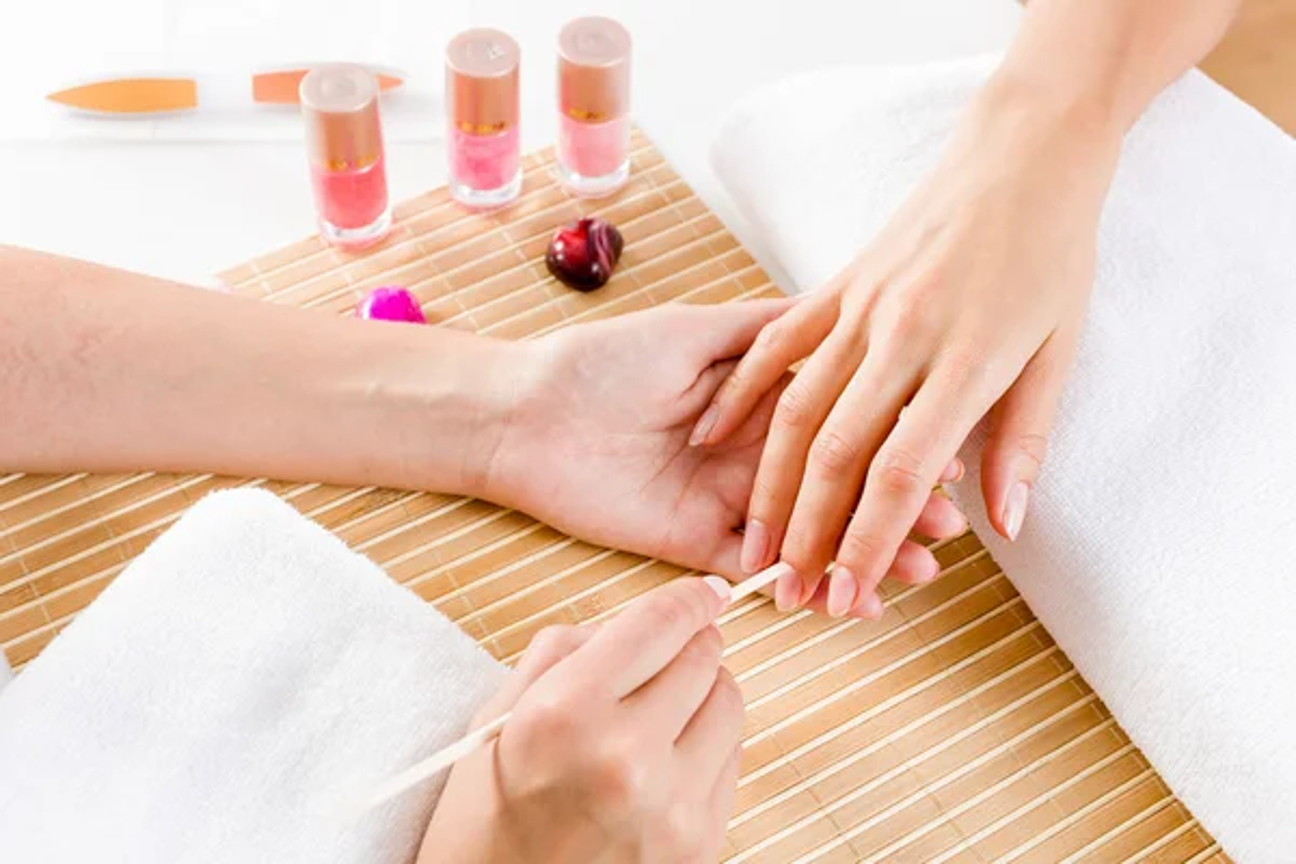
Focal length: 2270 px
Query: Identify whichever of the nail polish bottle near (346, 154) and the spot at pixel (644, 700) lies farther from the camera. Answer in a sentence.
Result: The nail polish bottle near (346, 154) is more distant.
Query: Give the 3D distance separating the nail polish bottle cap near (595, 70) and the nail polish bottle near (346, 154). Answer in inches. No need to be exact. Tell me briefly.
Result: Roughly 4 inches in a straight line.
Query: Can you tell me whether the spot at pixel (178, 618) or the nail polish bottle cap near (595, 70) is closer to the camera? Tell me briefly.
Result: Should be the spot at pixel (178, 618).
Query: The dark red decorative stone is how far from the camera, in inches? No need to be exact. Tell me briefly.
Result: Close to 32 inches.
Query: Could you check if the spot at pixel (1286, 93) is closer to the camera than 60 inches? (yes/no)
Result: yes
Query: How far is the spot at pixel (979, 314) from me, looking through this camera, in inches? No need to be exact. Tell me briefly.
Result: 28 inches or so.
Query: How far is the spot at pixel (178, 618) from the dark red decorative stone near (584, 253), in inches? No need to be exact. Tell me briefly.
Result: Just about 9 inches.
